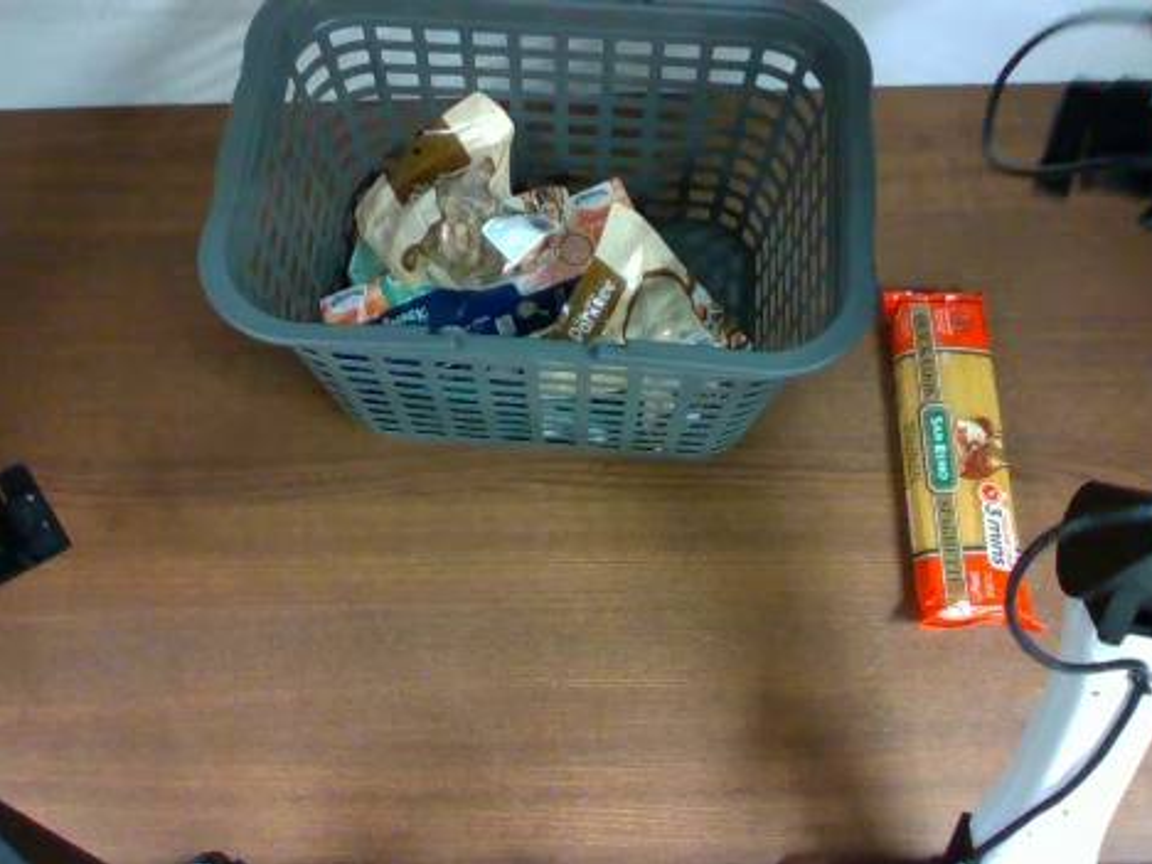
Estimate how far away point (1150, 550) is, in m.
0.511
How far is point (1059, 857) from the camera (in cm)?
65.5
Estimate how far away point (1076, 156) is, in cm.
67.3
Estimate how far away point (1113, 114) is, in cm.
65.3
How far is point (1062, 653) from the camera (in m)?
0.633
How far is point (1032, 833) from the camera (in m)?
0.652
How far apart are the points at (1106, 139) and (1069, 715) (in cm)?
33.0
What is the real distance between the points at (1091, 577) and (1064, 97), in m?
0.297
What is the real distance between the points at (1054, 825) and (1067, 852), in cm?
2.3
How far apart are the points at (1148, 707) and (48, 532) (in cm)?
67.3
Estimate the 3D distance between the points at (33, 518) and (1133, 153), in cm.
72.1
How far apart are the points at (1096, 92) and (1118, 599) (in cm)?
31.1
